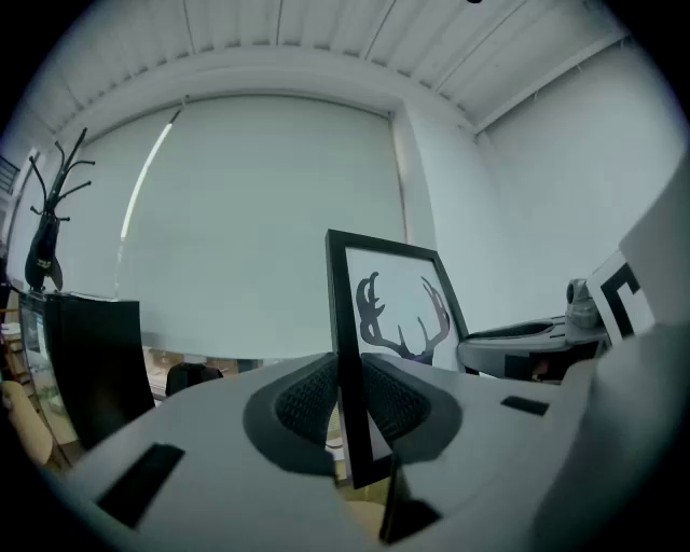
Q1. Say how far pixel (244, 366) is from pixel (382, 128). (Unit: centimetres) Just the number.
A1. 187

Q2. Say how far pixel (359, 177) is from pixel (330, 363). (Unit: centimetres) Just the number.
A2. 105

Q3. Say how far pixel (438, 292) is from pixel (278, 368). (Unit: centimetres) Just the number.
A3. 16

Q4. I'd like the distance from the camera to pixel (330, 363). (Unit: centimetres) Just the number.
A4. 10

